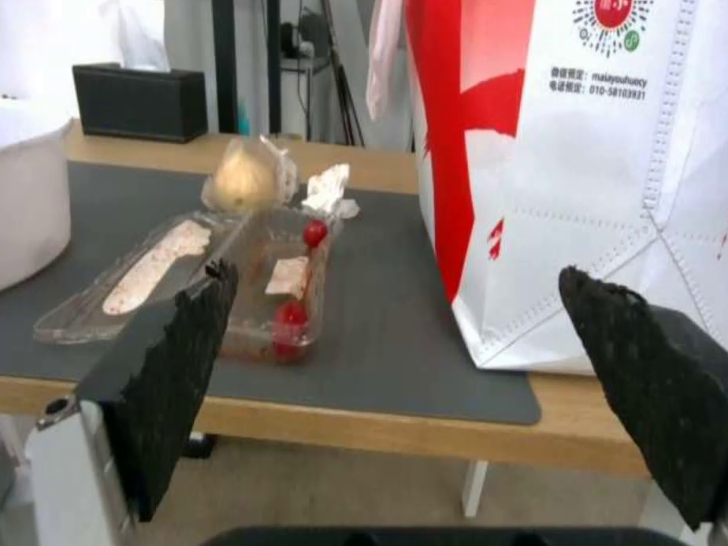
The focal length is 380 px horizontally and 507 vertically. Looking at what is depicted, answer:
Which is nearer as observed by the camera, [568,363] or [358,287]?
[568,363]

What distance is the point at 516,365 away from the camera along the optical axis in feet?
0.950

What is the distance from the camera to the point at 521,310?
0.280 m

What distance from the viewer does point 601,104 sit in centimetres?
24.2

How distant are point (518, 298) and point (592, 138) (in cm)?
9.2

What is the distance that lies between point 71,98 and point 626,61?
1.035 metres

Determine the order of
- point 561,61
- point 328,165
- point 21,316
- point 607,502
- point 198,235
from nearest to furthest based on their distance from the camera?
1. point 561,61
2. point 21,316
3. point 198,235
4. point 328,165
5. point 607,502

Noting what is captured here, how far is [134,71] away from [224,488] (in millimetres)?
866

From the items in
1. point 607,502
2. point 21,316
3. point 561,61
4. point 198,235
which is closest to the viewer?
point 561,61

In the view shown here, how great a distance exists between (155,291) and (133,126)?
0.542 m

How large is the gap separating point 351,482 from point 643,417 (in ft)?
3.953

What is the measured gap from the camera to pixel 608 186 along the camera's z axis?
251mm

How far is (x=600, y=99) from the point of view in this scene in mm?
242

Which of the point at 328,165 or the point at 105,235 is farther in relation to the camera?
the point at 328,165

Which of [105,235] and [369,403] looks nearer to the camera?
[369,403]

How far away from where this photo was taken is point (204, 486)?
112.7 centimetres

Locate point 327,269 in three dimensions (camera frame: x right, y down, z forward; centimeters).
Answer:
(-4.0, -0.3, 41.3)

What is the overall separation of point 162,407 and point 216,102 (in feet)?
3.386

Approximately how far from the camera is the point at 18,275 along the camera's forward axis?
0.357 metres

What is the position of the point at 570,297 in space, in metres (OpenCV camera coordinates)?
(0.064, 0.006, 0.118)

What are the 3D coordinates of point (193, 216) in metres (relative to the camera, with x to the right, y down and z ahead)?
(-0.199, -0.050, 0.445)

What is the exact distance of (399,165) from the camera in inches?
30.28

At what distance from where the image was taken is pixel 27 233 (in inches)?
14.08
